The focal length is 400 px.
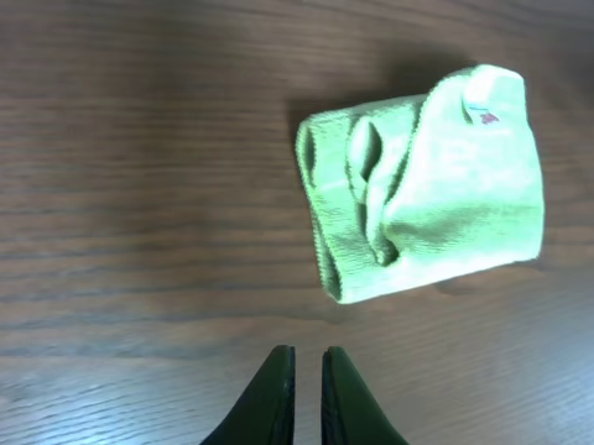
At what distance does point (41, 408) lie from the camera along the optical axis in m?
0.186

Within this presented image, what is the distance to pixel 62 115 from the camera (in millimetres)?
201

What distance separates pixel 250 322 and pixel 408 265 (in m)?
0.093

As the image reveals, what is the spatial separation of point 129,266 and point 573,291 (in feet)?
1.049

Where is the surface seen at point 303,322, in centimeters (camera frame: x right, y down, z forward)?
(0.4, 5.7, 23.1)

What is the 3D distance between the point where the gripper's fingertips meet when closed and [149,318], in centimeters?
13.4

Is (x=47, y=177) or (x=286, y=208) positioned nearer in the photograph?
(x=47, y=177)

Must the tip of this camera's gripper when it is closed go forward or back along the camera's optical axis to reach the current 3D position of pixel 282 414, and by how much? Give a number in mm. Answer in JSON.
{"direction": "back", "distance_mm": 26}

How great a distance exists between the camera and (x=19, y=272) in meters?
0.188

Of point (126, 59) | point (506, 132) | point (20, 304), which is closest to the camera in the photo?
point (20, 304)

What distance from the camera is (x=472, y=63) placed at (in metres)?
0.296

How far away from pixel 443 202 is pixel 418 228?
26 mm

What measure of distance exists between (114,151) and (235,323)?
11.0cm

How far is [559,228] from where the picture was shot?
309 millimetres

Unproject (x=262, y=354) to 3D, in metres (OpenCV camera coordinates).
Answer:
(-0.019, 0.073, 0.222)

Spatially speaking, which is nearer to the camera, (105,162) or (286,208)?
(105,162)

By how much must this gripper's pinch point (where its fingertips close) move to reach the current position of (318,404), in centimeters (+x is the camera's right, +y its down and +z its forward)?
(1.1, 7.1, 13.4)

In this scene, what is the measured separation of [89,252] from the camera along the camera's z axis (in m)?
0.199

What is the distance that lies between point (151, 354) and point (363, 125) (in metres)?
0.159

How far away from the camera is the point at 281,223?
0.233m

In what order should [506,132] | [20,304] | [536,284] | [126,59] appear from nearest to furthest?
[20,304] < [126,59] < [506,132] < [536,284]

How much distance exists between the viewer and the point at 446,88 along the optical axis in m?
0.211

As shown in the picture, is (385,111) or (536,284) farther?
(536,284)

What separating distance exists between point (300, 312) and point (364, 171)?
8.8 centimetres

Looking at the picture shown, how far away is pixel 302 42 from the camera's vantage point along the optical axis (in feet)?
0.819

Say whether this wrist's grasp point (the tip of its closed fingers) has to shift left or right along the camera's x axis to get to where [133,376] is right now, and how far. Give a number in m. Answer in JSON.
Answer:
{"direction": "left", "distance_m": 0.082}

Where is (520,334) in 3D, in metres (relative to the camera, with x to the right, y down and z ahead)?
(0.161, 0.081, 0.284)
